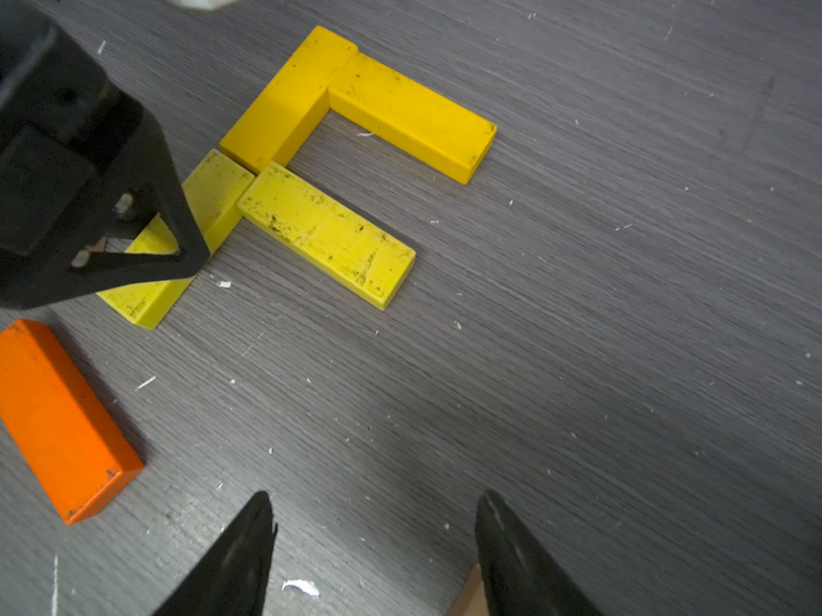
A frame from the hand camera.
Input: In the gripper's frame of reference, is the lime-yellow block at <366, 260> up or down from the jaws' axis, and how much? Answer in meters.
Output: 0.035 meters up
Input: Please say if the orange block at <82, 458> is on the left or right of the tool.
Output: left
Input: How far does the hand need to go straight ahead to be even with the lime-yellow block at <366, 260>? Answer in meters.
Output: approximately 0.094 meters
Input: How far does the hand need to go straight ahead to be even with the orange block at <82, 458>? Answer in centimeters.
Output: approximately 4.0 centimeters
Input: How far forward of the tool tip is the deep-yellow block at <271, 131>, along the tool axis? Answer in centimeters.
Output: approximately 14.2 centimeters
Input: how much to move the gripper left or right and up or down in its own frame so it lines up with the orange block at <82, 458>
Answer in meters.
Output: 0.128 meters left, then 0.029 meters down
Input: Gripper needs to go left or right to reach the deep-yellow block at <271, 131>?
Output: left
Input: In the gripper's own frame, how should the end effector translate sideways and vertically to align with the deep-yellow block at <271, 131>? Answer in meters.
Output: 0.062 meters left, then 0.086 meters up
